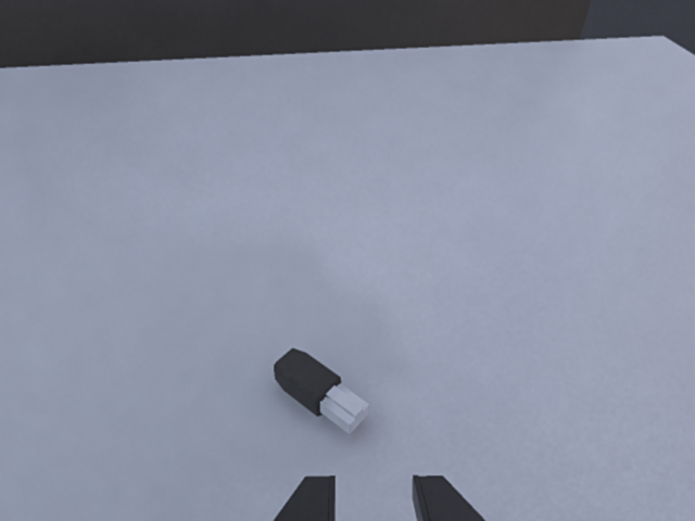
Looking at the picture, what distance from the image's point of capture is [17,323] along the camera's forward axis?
0.25 metres

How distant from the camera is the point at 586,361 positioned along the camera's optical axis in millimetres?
238

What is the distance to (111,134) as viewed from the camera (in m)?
0.37

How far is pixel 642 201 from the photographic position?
32.8cm

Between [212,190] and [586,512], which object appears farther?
[212,190]

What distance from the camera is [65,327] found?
0.808 ft

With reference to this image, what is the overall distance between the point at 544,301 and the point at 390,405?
0.10 m

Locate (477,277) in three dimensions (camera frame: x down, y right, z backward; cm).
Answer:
(0.9, 6.6, -27.6)

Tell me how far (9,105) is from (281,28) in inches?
12.38

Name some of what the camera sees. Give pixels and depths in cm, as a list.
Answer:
- plug (319, 390): 20.8 cm

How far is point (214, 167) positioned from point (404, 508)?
0.778ft

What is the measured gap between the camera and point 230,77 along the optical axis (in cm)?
44.4

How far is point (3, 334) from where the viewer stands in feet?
0.80

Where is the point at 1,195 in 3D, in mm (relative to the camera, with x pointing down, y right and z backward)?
(-38, -202, -318)

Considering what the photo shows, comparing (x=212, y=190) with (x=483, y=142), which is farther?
(x=483, y=142)

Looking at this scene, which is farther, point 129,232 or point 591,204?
point 591,204

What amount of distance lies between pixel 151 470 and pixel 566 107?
14.86 inches

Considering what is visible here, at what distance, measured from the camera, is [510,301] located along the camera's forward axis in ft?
0.87
